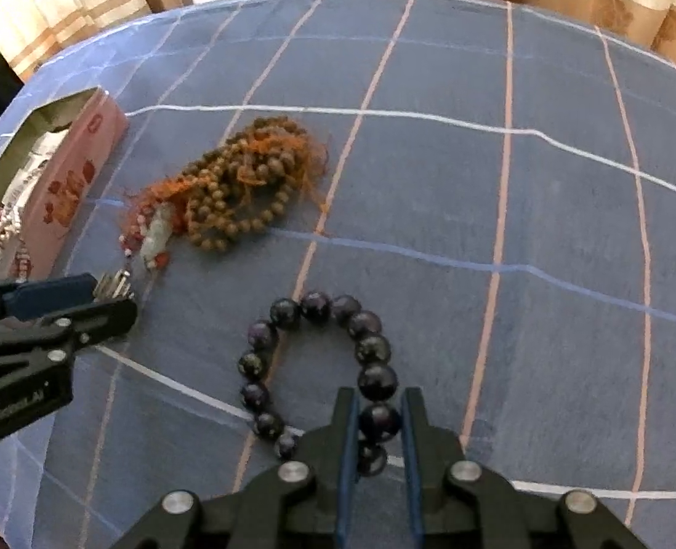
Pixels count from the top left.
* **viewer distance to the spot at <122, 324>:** 0.165 m
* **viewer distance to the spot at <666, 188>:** 0.165 m
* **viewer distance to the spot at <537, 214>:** 0.171 m
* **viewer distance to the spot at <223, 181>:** 0.196 m
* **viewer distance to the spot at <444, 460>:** 0.080 m
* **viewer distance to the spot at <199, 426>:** 0.158 m
